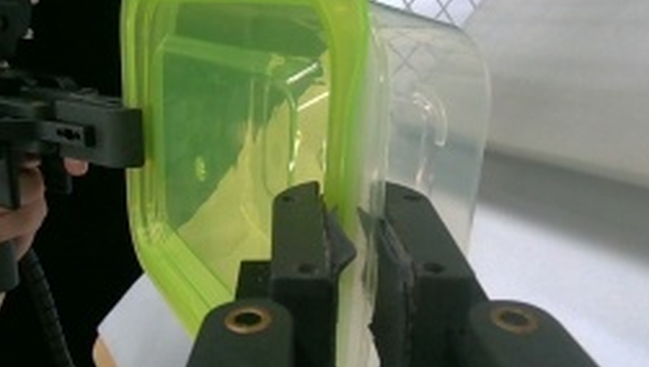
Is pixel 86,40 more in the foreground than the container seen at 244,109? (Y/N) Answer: N.
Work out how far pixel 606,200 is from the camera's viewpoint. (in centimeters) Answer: 30.3 cm, roughly.
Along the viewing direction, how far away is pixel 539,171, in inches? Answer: Looks like 13.4 in.
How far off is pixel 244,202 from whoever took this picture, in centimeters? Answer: About 19.6 cm from the camera.
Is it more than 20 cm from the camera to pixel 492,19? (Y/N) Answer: Y.
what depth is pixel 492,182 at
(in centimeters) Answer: About 35.7 cm from the camera.
